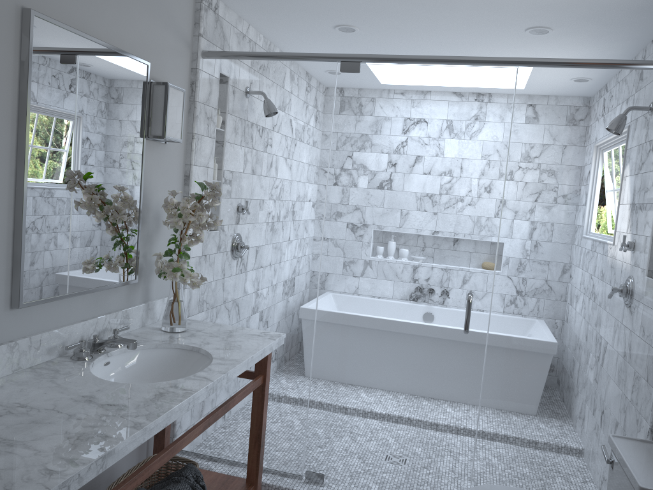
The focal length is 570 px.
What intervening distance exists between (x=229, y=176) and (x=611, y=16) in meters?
4.22

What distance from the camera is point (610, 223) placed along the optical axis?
6381 mm

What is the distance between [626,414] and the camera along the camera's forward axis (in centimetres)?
462

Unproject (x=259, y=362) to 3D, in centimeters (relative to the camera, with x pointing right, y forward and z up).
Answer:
(-32, 265, -55)

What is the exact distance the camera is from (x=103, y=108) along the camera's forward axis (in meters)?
2.21

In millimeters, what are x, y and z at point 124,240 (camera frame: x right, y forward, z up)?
(-870, 2429, 18)

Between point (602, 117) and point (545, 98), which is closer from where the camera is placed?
point (602, 117)

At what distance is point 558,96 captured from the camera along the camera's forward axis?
289 inches

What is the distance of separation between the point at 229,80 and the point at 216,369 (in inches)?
204

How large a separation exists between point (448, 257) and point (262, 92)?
9.66 ft

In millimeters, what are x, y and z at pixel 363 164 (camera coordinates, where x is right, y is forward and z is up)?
(477, 7351, 1049)

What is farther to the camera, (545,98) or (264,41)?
(545,98)

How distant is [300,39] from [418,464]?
338cm

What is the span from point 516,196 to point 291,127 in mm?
2902

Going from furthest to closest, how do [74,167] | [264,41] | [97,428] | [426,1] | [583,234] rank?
[583,234] > [264,41] > [426,1] > [74,167] > [97,428]

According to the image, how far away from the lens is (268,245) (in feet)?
20.5

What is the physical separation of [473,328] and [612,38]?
12.5 feet

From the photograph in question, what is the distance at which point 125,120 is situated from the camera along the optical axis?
92.7 inches

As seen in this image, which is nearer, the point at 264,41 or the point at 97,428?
the point at 97,428

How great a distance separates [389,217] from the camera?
22.8 feet

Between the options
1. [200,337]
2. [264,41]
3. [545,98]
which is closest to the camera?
[200,337]

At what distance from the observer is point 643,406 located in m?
4.48

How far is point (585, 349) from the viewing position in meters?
5.55
